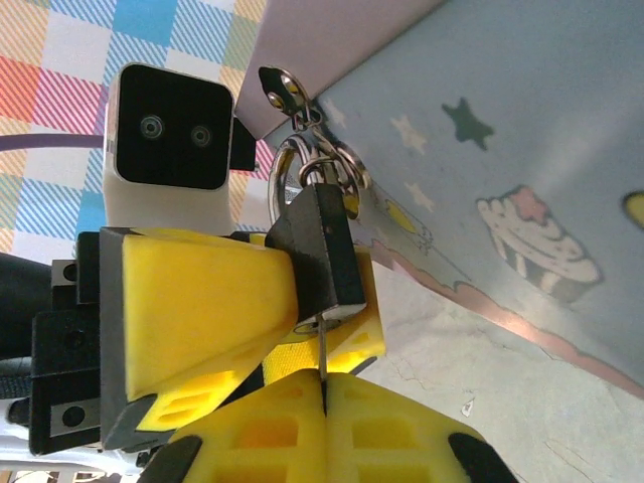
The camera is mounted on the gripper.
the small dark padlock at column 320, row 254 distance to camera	3.0 inches
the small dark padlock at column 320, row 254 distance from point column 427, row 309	7.0 inches
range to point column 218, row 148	6.2 inches
